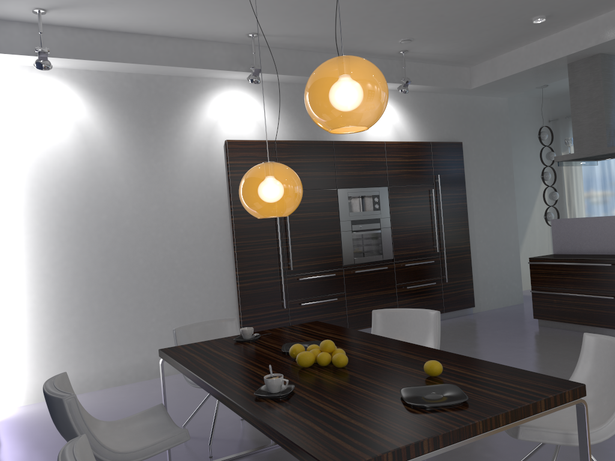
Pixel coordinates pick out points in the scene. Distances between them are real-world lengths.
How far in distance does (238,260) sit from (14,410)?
256 cm

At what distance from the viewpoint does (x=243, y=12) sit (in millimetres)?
4984

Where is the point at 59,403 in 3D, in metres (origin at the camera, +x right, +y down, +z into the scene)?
(-1.10, 0.76, 2.36)

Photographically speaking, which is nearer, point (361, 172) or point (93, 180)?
point (93, 180)

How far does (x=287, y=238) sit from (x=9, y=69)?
3286mm

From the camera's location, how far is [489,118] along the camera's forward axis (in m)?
8.06

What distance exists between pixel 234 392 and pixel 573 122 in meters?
5.93

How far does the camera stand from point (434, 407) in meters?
1.90

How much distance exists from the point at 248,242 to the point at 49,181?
2127 millimetres

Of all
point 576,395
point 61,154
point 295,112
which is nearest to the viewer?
point 576,395

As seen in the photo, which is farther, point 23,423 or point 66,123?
point 66,123

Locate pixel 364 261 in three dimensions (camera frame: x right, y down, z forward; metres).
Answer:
(0.73, 0.40, 6.81)

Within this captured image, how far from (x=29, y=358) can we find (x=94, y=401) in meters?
0.75

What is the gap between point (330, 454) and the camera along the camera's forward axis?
157cm

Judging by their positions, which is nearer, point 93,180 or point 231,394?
point 231,394

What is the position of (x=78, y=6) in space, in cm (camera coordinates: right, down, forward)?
(-197, -192, 458)

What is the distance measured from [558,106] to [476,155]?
321cm

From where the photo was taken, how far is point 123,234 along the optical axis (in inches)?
215

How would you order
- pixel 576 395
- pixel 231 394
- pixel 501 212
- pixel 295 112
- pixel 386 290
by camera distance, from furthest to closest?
pixel 501 212
pixel 386 290
pixel 295 112
pixel 231 394
pixel 576 395

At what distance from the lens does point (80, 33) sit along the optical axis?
16.5 feet

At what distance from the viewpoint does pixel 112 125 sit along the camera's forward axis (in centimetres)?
544

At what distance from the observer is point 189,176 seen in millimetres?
5803

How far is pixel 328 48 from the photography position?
6.17 meters
